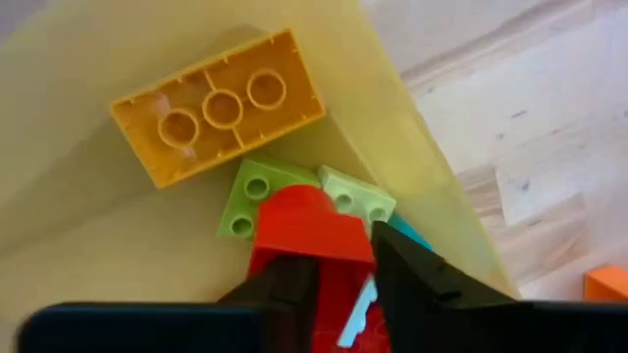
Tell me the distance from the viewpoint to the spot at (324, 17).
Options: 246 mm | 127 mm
127 mm
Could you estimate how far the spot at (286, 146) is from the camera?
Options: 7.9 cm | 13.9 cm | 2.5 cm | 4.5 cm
13.9 cm
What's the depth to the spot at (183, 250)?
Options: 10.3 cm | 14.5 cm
14.5 cm
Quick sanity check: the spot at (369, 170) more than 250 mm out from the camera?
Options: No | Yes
No
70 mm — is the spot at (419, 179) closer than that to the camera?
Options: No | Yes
No
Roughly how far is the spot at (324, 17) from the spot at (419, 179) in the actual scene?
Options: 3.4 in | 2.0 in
3.4 in
